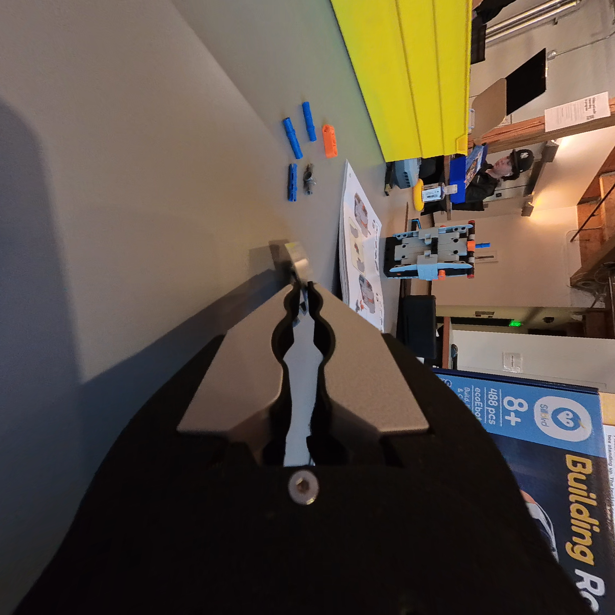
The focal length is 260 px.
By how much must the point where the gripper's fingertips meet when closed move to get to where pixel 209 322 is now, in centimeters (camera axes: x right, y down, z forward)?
(-4.4, 2.0, -3.4)

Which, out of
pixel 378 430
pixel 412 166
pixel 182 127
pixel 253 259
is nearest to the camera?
pixel 378 430

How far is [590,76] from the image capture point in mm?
4231

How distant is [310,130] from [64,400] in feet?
0.673

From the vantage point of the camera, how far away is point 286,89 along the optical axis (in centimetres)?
16.7

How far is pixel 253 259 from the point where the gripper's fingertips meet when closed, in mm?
33

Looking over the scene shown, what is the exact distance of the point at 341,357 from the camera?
86mm

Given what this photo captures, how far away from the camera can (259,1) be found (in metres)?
0.144

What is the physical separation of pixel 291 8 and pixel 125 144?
0.564 feet

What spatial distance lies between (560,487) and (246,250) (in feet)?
1.226

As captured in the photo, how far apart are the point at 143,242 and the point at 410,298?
0.468m

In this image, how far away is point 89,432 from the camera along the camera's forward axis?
0.266ft

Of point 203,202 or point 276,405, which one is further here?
point 203,202

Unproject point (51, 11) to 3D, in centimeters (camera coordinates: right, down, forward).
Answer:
(-7.1, -8.2, 7.2)

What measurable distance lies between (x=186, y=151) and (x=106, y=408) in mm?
102

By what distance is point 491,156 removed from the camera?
3770 mm

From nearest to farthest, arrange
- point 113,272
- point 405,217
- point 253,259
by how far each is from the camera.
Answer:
point 113,272 → point 253,259 → point 405,217

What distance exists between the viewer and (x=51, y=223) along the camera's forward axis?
73mm

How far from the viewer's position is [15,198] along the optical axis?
0.067m

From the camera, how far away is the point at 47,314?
0.072 meters

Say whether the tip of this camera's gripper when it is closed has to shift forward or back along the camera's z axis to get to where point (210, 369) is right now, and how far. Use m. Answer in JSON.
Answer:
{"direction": "back", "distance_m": 0.072}

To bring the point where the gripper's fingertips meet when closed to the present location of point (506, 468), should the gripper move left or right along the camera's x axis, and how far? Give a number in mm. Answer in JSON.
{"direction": "right", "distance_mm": 45}

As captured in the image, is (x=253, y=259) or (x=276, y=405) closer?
(x=276, y=405)

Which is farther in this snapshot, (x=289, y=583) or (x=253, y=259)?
(x=253, y=259)

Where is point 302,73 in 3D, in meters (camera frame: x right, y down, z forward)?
(-0.004, -0.166, 0.184)

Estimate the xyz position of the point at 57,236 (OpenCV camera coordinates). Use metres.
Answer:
(-0.072, -0.020, 0.074)

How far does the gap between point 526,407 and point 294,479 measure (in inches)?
13.88
